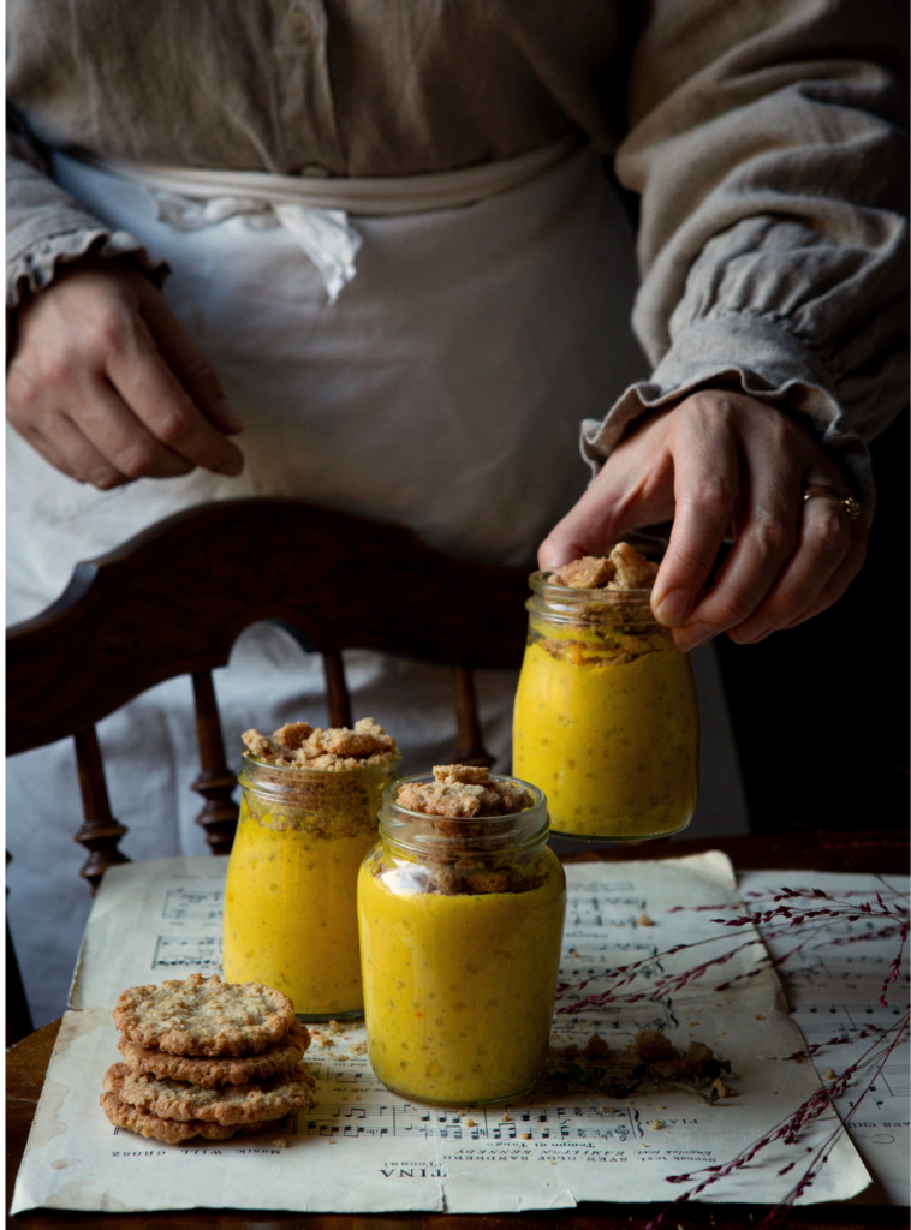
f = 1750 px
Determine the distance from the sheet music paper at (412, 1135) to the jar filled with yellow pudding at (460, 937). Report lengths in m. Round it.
0.07m.

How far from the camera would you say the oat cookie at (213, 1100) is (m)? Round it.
0.57m.

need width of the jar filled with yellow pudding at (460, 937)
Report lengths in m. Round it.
0.07m.

